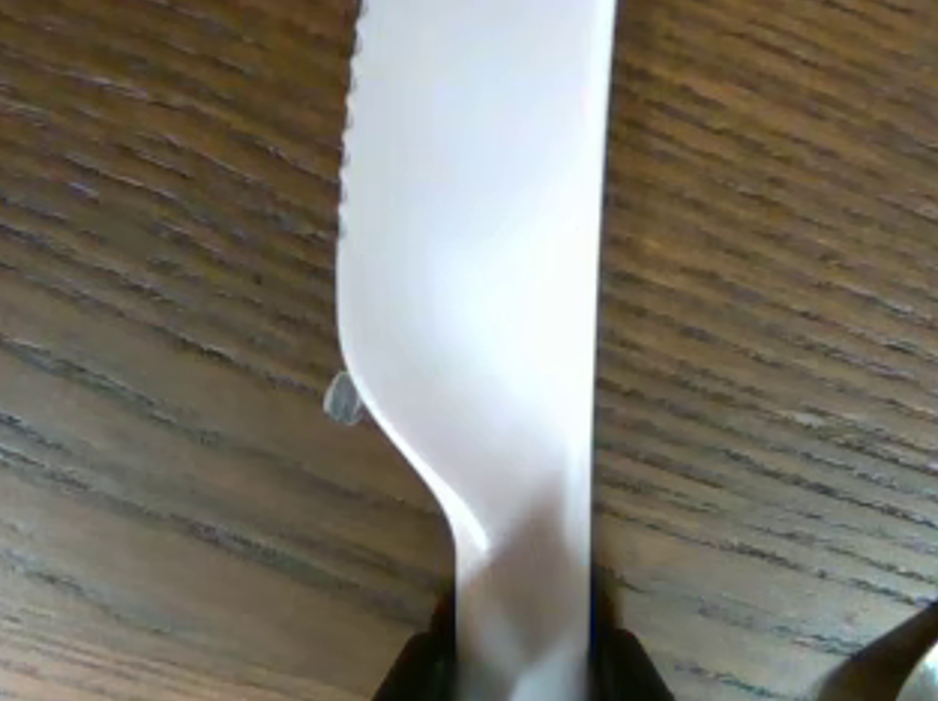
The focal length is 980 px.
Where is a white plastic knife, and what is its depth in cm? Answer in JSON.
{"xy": [480, 67], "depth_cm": 8.0}
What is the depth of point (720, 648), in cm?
9.7
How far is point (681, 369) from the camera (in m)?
0.09
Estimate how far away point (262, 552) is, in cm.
9.3
